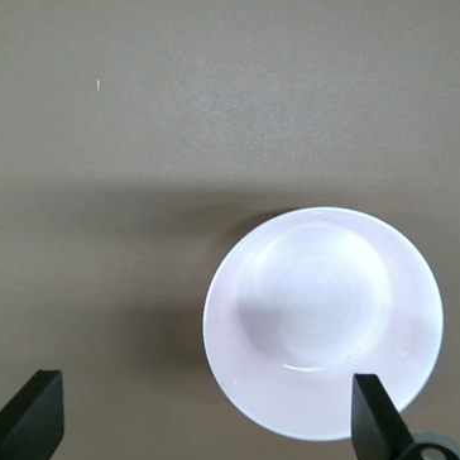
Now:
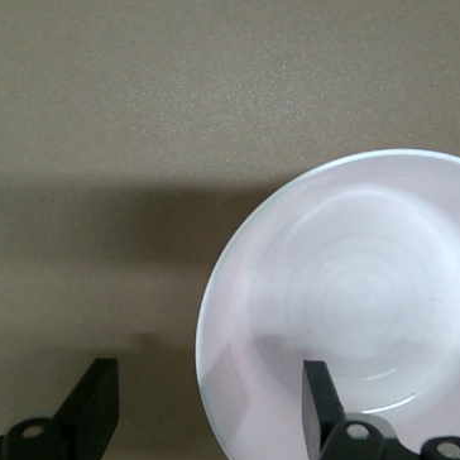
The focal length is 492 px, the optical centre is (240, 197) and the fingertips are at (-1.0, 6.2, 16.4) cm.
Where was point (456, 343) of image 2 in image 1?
[375, 323]
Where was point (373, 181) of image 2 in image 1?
[317, 218]
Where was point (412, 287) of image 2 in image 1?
[346, 286]
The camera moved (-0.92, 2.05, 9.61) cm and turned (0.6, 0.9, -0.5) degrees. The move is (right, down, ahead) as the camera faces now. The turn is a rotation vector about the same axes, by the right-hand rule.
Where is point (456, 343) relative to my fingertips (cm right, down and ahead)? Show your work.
Same point in image 1: (375, 323)
Lens distortion: small
Without the rotation = (375, 323) rotated by (-0.6, -0.9, 0.5) degrees = (366, 329)
Shift in x = 366 - 456 = -90 px
Pixels from centre = 366 - 240 = 126 px
Depth = (focal length * move right - pixels from centre * move ahead) / shift = (492 * (-0.92) - 126 * 9.61) / (-90) = (-452.64 - 1210.86) / (-90) = -1663.5 / (-90) = 18.5 cm
Right of the camera = (x - centre x) * depth / focal length = (456 - 240) * 18.5 / 492 = 8.1 cm
Down from the camera = (y - centre y) * depth / focal length = (343 - 197) * 18.5 / 492 = 5.5 cm
From the fingertips = (right, down, depth) - fingertips = (8.1, 5.5, 18.5) - (-1.0, 6.2, 16.4) = (9.1, -0.7, 2.1) cm
Between the fingers? no
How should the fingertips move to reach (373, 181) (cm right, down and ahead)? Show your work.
Same point in image 1: (317, 218)
Lens distortion: small
Without the rotation = (317, 218) rotated by (-0.6, -0.9, 0.5) degrees = (309, 224)
Shift in x = 309 - 373 = -64 px
Pixels from centre = 309 - 240 = 69 px
Depth = (focal length * move right - pixels from centre * move ahead) / shift = (492 * (-0.92) - 69 * 9.61) / (-64) = (-452.64 - 663.09) / (-64) = -1115.73 / (-64) = 17.4 cm
Right of the camera = (x - centre x) * depth / focal length = (373 - 240) * 17.4 / 492 = 4.7 cm
Down from the camera = (y - centre y) * depth / focal length = (181 - 197) * 17.4 / 492 = -0.6 cm
From the fingertips = (right, down, depth) - fingertips = (4.7, -0.6, 17.4) - (-1.0, 6.2, 16.4) = (5.7, -6.8, 1.0) cm
Between the fingers? no
